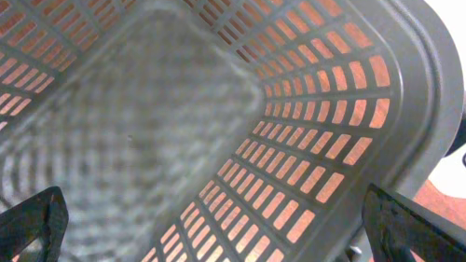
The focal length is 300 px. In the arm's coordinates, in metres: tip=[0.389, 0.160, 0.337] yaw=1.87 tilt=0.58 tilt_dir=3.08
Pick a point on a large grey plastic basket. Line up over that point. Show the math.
Large grey plastic basket: at (136, 48)
Spot straight below the gripper: (162, 138)
Error right in the image: about -0.038 m
Error up in the image: about 0.118 m
Image right, in the arm's axes = (cos(yaw), sin(yaw)) = (cos(1.87), sin(1.87)) = (-0.295, 0.956)
Image up, in the arm's axes = (-sin(yaw), cos(yaw)) = (-0.956, -0.295)
Move = error right * image right + error up * image up = -0.038 * (-0.295, 0.956) + 0.118 * (-0.956, -0.295) = (-0.102, -0.071) m
New position = tip + move = (0.389, 0.160) + (-0.102, -0.071) = (0.287, 0.089) m
Length of the move = sqrt((-0.102)^2 + (-0.071)^2) = 0.124 m
Lined up to begin with (within 0.02 m)? 0.124 >= 0.02, so no
